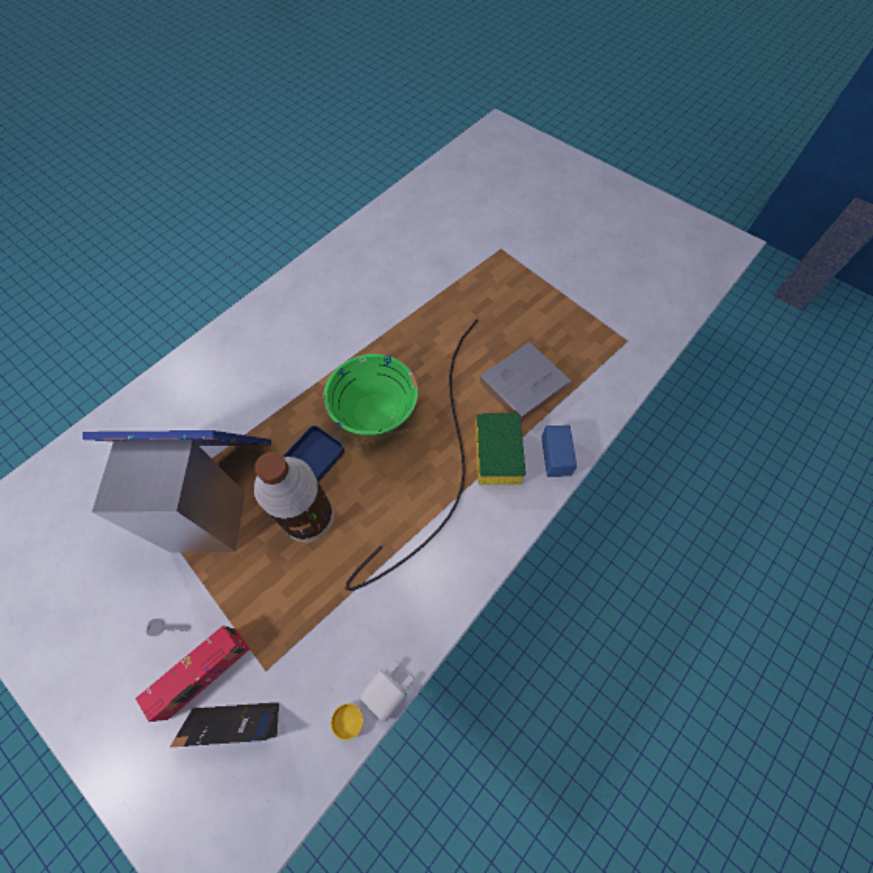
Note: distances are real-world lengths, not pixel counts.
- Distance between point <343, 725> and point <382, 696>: 5.4cm
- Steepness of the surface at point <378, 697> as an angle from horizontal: 1 deg
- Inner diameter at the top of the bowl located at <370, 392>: 11.4cm
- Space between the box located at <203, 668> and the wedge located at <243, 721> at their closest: 0.7cm
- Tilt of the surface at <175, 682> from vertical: 90 deg
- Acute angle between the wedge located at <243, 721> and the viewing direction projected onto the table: 86 deg
